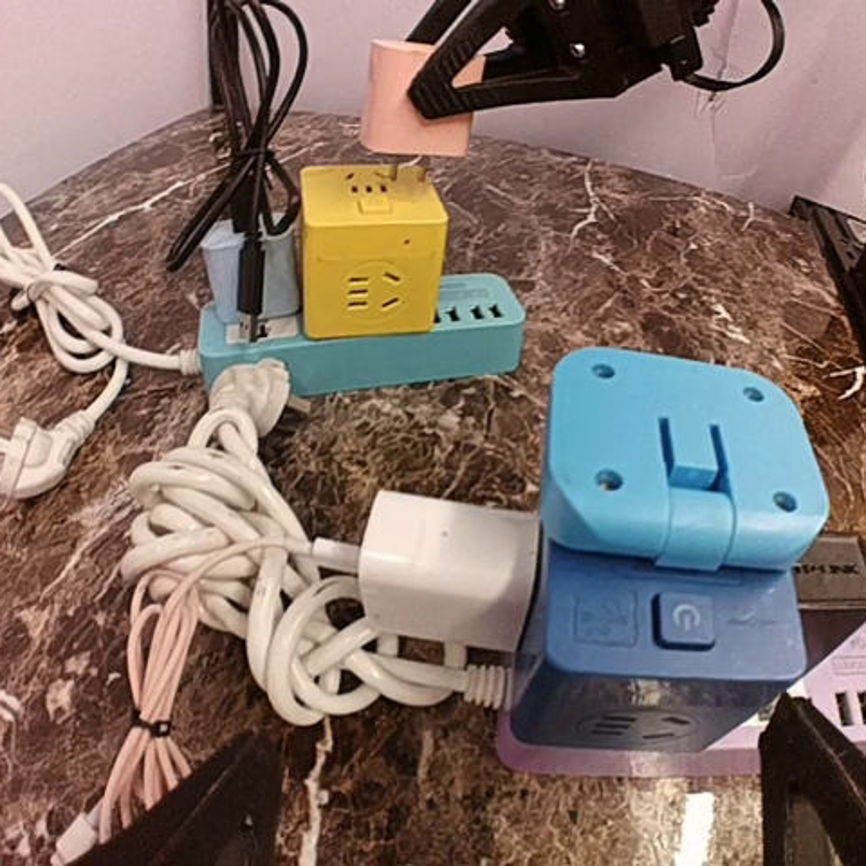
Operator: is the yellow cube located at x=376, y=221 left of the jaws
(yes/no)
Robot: Yes
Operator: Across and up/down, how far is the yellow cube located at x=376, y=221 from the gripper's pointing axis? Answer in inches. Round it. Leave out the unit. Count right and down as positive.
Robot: (-2, -3)
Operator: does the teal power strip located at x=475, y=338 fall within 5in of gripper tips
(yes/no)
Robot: No
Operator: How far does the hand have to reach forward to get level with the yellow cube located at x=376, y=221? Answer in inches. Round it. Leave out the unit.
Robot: 7
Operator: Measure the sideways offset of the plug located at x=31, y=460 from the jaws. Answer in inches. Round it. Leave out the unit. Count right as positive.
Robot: -8
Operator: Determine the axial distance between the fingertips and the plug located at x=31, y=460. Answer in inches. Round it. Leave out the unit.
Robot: 5
